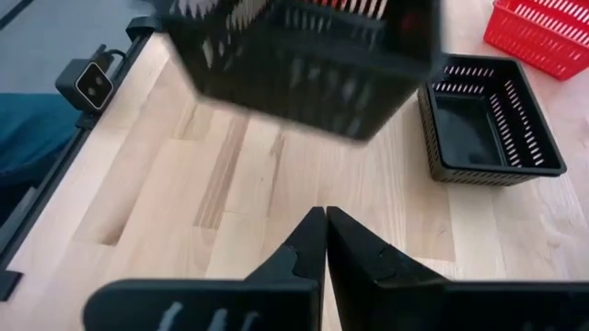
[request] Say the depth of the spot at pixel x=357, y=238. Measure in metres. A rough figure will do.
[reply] 0.08 metres.
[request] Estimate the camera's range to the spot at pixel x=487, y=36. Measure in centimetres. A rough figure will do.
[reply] 43 centimetres.
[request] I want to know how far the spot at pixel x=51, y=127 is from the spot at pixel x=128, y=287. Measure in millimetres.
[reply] 837 millimetres.
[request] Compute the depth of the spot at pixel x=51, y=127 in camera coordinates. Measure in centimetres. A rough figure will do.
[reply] 67 centimetres.
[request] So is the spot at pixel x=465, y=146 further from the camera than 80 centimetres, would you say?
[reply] No.
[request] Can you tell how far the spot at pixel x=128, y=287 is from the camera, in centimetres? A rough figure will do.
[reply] 3 centimetres.
